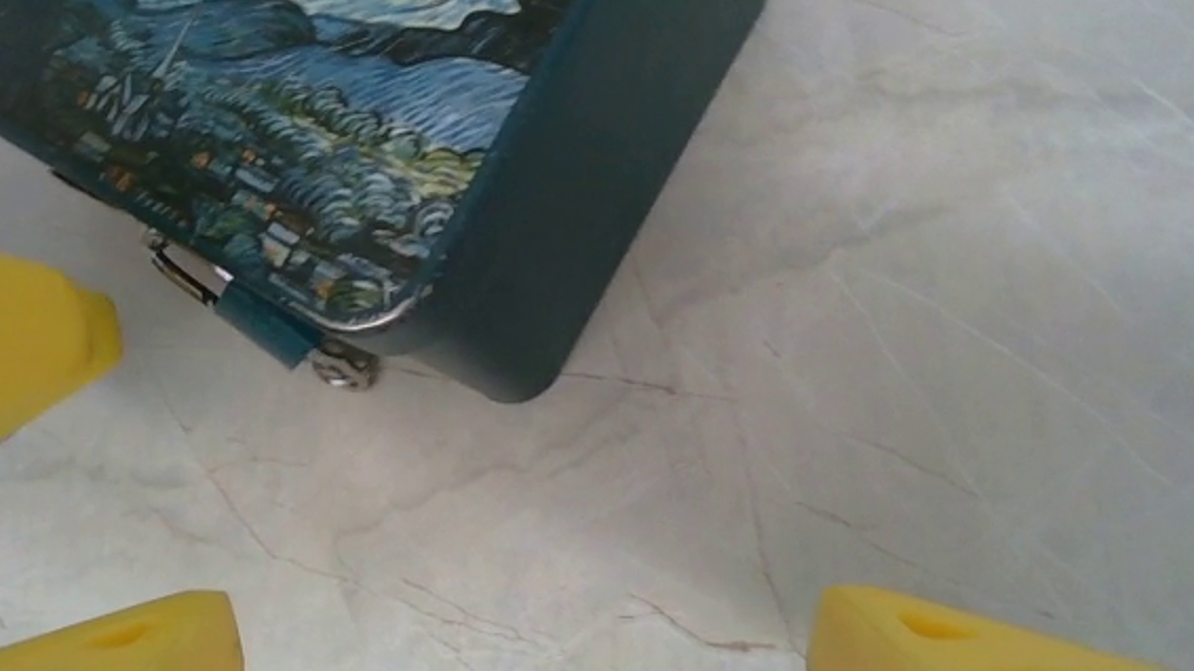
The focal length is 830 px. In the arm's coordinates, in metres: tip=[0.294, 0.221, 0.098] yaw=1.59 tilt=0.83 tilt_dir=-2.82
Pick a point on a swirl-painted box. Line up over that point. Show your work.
Swirl-painted box: at (395, 62)
Where the gripper would land: (651, 613)
Error right in the picture: about -0.023 m
Error up in the picture: about 0.087 m
Picture right, in the arm's axes = (cos(yaw), sin(yaw)) = (cos(1.59), sin(1.59)) = (-0.019, 1.000)
Picture up, in the arm's axes = (-sin(yaw), cos(yaw)) = (-1.000, -0.019)
Move = error right * picture right + error up * picture up = -0.023 * (-0.019, 1.000) + 0.087 * (-1.000, -0.019) = (-0.087, -0.025) m
Target = tip + move = (0.294, 0.221) + (-0.087, -0.025) = (0.207, 0.196) m
Distance to move = sqrt((-0.087)^2 + (-0.025)^2) = 0.091 m
Lined up already (within 0.02 m)? 0.091 >= 0.02, so no
